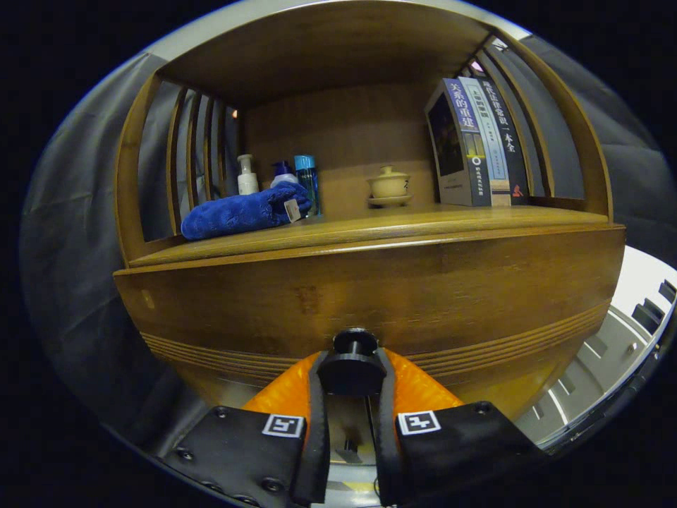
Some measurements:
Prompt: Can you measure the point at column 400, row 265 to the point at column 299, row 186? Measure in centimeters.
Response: About 31.2 centimetres.

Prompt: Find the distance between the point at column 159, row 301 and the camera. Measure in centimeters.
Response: About 16.4 centimetres.

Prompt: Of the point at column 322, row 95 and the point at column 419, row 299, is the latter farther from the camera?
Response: No.

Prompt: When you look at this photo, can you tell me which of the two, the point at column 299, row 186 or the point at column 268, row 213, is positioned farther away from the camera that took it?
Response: The point at column 299, row 186.

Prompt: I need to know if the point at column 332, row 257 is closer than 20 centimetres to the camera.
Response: Yes.

